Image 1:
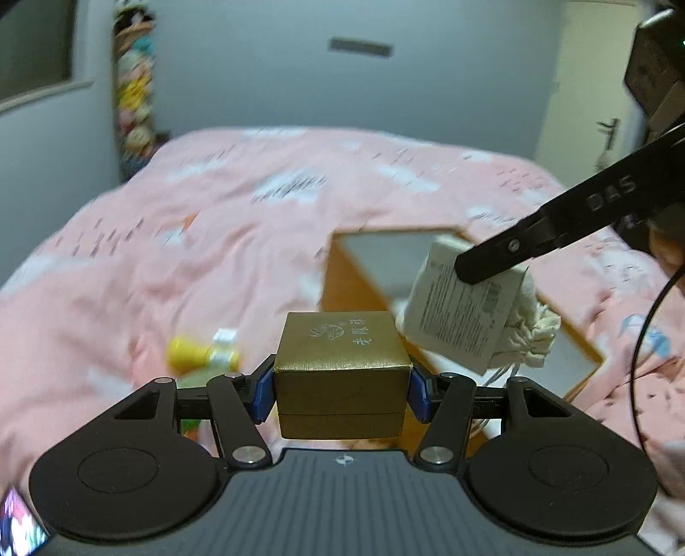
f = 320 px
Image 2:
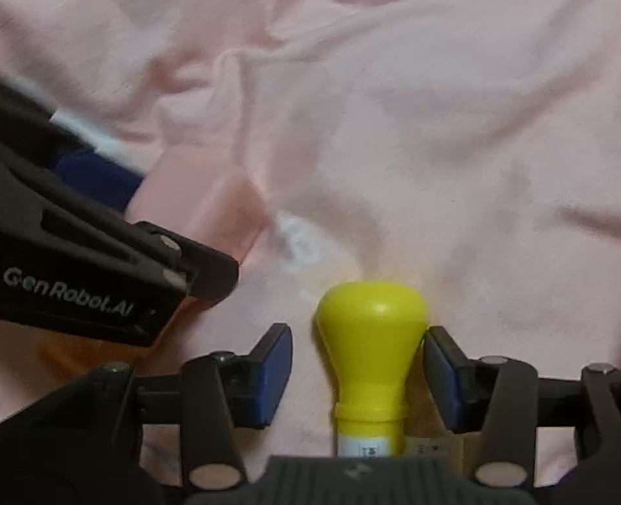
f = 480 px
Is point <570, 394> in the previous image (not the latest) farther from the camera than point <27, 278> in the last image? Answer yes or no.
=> yes
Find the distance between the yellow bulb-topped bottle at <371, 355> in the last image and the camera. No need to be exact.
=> ~135mm
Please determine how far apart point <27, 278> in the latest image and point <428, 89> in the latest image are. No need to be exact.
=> ~168mm
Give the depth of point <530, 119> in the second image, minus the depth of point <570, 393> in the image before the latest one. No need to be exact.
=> -67mm
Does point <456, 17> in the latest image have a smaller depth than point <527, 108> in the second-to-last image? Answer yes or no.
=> yes
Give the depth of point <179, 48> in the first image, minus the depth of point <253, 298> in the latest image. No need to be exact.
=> 1199mm
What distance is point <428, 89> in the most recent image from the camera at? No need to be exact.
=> ~191mm
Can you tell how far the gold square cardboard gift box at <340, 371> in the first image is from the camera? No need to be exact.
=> ~120mm
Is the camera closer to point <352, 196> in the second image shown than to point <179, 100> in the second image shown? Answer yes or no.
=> yes
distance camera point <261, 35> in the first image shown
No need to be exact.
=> ~1463mm
